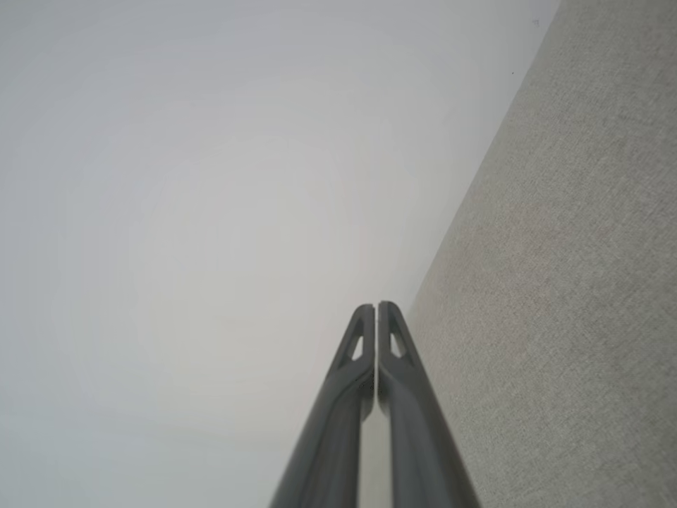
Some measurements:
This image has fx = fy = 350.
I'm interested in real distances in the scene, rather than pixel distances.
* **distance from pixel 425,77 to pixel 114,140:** 422 mm
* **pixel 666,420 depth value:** 127 mm
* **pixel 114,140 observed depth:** 482 mm
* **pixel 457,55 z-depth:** 449 mm
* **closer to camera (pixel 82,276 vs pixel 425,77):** pixel 425,77
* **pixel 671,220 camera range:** 141 mm
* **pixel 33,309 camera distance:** 580 mm
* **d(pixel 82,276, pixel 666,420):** 687 mm
